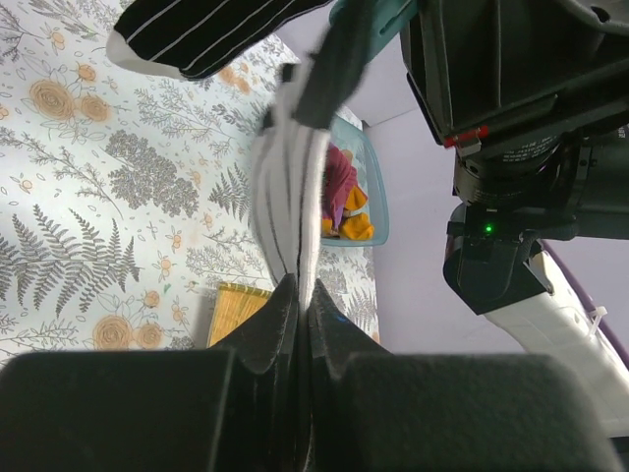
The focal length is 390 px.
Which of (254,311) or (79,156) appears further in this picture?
(254,311)

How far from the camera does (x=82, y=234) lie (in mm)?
370

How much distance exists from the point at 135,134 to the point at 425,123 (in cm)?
77.8

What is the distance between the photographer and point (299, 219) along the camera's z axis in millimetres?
128

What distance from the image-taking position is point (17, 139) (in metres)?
0.34

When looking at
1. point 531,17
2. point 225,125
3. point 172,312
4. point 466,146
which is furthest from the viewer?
point 225,125

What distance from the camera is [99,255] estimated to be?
1.248 ft

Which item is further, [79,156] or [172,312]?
[172,312]

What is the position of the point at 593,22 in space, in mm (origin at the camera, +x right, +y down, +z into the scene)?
(105, -80, 140)

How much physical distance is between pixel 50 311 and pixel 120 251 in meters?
0.09

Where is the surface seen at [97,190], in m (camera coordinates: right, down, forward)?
(-0.214, -0.050, 0.392)

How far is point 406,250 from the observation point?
94.1 cm

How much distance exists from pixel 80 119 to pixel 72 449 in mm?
442

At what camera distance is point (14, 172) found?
0.33 metres

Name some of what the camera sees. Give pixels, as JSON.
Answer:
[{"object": "striped sock", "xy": [287, 188]}]

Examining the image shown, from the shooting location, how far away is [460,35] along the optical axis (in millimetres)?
144

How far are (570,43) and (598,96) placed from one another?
0.03 meters

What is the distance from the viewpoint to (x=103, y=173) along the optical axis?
401 mm
